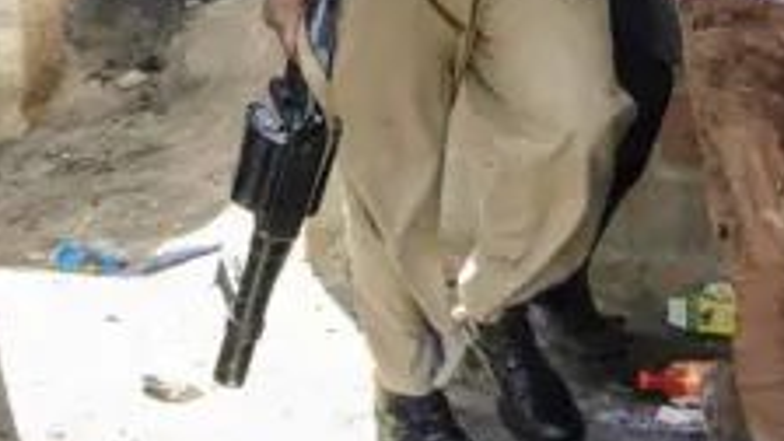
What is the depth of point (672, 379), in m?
4.324
